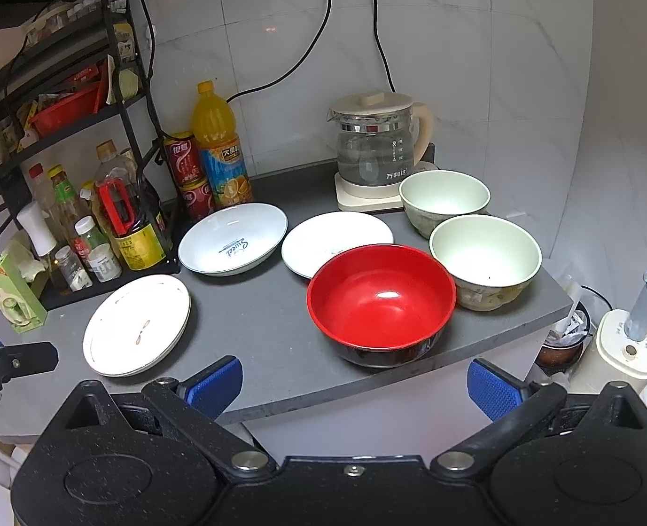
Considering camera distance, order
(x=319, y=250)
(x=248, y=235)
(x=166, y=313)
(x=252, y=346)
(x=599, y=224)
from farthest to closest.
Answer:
1. (x=599, y=224)
2. (x=248, y=235)
3. (x=319, y=250)
4. (x=166, y=313)
5. (x=252, y=346)

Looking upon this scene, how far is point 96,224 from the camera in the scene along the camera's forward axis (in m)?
0.572

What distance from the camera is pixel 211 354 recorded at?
449 mm

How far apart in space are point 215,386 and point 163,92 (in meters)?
0.682

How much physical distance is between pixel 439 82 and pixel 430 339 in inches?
24.05

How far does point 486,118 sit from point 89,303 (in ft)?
3.240

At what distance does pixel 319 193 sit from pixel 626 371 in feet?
2.671

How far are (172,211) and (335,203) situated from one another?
13.09 inches

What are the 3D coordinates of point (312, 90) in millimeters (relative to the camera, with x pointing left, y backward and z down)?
(27, -658, -353)

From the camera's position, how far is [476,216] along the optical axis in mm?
472

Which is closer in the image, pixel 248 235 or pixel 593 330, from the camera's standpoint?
pixel 248 235

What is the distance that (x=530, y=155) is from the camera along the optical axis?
84.2cm

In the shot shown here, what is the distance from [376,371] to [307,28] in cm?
61.9

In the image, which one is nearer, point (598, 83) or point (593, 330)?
point (598, 83)

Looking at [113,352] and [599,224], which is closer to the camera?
[113,352]

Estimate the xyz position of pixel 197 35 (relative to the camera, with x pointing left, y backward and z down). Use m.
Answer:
(0.249, -0.537, -0.434)

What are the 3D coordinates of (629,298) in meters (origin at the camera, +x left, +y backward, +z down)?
(-0.936, -0.766, 0.103)

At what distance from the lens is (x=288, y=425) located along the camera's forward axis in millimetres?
425

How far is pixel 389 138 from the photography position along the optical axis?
56.6cm

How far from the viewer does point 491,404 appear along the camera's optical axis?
103 millimetres

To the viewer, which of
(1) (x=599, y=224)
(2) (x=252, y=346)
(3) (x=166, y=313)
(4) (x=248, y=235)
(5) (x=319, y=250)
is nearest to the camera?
(2) (x=252, y=346)

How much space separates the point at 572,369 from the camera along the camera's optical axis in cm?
75.0

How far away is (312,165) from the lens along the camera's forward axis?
2.490 ft
